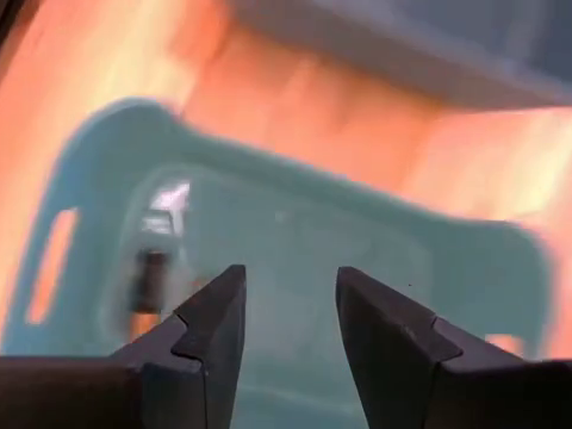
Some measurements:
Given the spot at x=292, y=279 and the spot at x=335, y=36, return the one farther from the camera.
the spot at x=292, y=279
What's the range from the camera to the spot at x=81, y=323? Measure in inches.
7.5 inches
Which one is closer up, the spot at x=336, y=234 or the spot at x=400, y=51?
the spot at x=400, y=51
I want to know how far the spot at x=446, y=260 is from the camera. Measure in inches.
9.5 inches
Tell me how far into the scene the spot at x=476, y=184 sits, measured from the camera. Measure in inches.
9.6 inches
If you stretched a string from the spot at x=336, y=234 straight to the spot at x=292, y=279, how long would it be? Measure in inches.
1.4 inches
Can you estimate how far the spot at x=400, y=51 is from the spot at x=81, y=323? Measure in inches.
7.9 inches
